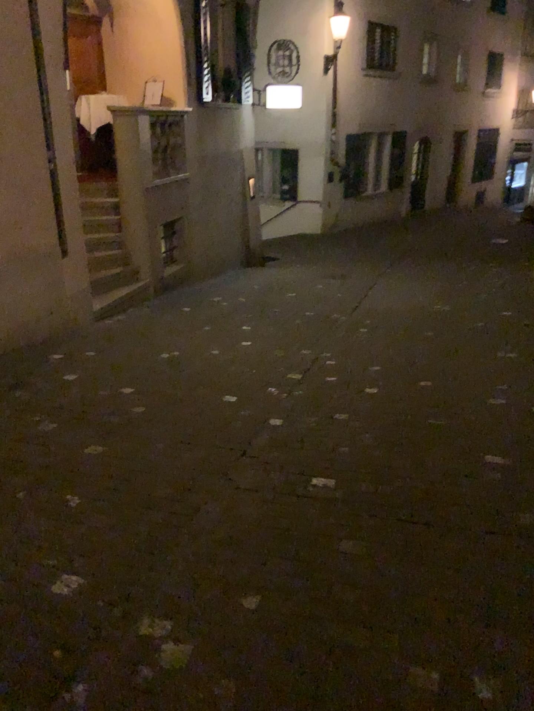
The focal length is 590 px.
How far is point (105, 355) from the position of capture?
4957 mm

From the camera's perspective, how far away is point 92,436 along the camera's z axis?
3430 millimetres

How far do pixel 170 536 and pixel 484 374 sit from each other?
3157mm

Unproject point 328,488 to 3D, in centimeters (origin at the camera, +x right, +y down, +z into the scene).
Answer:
(31, 70, 295)

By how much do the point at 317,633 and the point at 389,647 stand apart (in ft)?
0.76

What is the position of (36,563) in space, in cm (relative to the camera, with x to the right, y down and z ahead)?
(-88, 83, 226)

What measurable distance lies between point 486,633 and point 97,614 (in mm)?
1296

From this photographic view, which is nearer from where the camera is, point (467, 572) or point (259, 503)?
point (467, 572)

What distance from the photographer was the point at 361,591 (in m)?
2.14

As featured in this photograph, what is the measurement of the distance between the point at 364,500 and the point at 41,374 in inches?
106

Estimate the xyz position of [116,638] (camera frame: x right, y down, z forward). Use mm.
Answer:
(-478, 934, 1901)

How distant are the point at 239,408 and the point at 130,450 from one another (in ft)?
3.09

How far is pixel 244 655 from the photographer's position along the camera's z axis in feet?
5.97

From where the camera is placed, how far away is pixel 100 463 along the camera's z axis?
310 centimetres

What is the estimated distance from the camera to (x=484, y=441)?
3527 mm

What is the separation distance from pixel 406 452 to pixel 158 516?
148 centimetres

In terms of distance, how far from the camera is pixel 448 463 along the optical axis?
323 cm

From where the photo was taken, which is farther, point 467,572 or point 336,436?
point 336,436

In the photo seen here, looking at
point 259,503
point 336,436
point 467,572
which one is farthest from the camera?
point 336,436

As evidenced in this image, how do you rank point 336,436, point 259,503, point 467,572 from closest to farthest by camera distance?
point 467,572 → point 259,503 → point 336,436

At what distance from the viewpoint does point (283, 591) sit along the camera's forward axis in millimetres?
2143

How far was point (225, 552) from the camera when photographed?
2391 millimetres
